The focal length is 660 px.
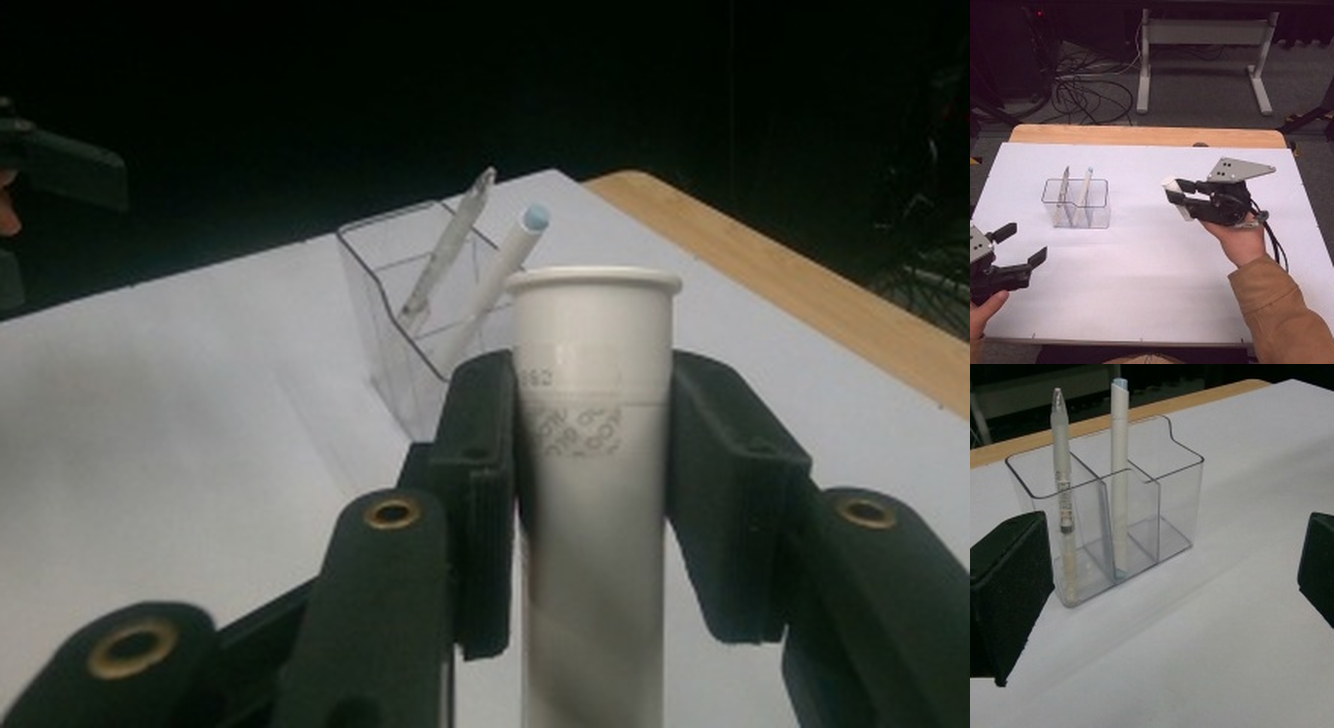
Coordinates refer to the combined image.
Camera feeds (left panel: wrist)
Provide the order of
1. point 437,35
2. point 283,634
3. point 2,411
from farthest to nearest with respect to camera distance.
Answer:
1. point 437,35
2. point 2,411
3. point 283,634

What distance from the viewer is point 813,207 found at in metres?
1.512

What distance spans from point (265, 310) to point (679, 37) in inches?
47.95

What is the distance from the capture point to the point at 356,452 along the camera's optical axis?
14.11 inches

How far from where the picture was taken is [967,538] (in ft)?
0.963

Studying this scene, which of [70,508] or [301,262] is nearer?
[70,508]

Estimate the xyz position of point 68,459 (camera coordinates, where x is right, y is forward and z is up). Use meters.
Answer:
(-0.224, 0.363, -0.051)

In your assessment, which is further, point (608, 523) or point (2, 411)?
point (2, 411)

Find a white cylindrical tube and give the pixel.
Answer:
[595,441]

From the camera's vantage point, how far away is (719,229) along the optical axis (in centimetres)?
57.2

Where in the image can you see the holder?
[411,310]

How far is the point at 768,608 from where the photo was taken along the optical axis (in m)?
0.073

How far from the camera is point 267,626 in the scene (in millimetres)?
64

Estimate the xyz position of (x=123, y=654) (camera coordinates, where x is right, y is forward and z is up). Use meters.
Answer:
(-0.029, 0.054, -0.024)

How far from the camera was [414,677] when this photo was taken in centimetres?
4.9

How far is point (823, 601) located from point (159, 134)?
3.295 feet

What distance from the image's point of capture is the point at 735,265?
0.522 meters

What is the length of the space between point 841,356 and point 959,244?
5.997ft

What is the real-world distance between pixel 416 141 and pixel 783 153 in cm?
87.2
